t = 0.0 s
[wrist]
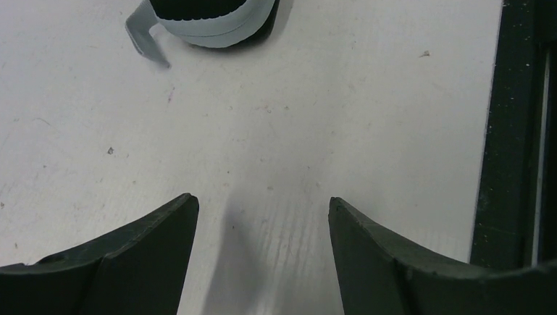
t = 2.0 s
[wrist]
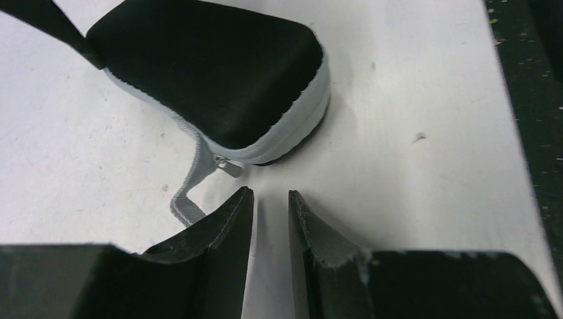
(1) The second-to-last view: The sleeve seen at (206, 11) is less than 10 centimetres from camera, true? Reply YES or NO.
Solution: NO
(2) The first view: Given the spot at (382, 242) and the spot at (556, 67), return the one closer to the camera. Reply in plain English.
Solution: The spot at (382, 242).
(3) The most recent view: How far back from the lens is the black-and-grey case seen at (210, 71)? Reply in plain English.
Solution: That's 13.7 centimetres.
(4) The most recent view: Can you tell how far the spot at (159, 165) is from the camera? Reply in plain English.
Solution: Roughly 20.4 centimetres from the viewpoint.
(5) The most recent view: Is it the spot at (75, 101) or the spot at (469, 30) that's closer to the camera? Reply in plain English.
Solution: The nearer one is the spot at (469, 30).
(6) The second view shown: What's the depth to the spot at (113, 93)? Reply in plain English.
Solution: About 26.3 centimetres from the camera.
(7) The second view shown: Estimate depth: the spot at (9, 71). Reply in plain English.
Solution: 38.9 centimetres from the camera.
